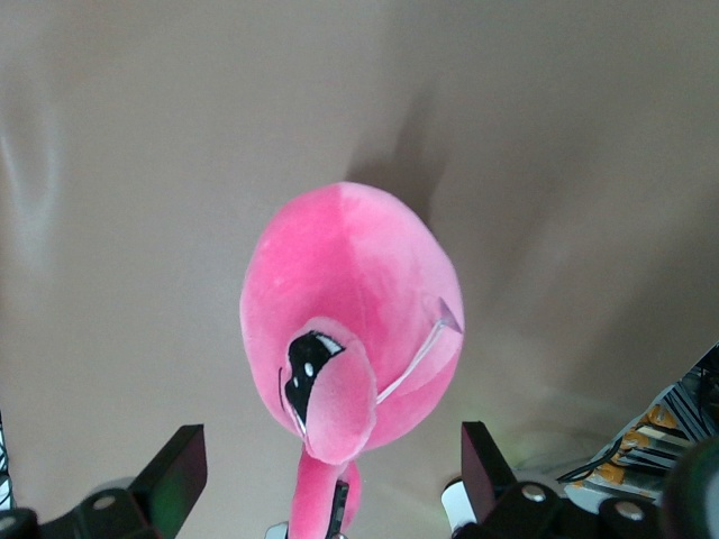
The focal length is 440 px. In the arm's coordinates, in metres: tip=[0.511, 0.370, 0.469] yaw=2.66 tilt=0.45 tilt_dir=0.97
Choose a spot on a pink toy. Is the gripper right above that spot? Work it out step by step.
Pink toy: pixel (349, 292)
Spot straight below the gripper: (340, 365)
Offset right in the picture ≈ 0.001 m
Offset up in the picture ≈ 0.009 m
Picture right, in the arm's axes = (cos(yaw), sin(yaw)) = (cos(2.66), sin(2.66)) = (-0.886, 0.463)
Picture up, in the arm's axes = (-sin(yaw), cos(yaw)) = (-0.463, -0.886)
Move = offset right × picture right + offset up × picture up = 0.001 × (-0.886, 0.463) + 0.009 × (-0.463, -0.886) = (-0.005, -0.008) m
Target = tip + move = (0.511, 0.370) + (-0.005, -0.008) = (0.506, 0.362) m
Length of the move = √((-0.005)² + (-0.008)²) = 0.009 m
Lined up (within 0.02 m)? 0.009 < 0.02, so yes
